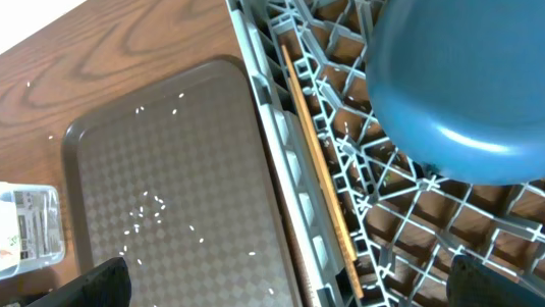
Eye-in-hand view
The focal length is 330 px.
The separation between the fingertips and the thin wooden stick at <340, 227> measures 23.8 centimeters.
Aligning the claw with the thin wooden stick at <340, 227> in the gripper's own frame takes 4.7 centimeters right and 12.2 centimeters down.
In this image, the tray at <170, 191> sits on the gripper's left.
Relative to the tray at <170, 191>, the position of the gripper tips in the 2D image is lower.
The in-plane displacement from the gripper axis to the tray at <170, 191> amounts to 15.6 centimeters left and 13.6 centimeters down.
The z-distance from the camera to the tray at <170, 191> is 42.1 centimeters.
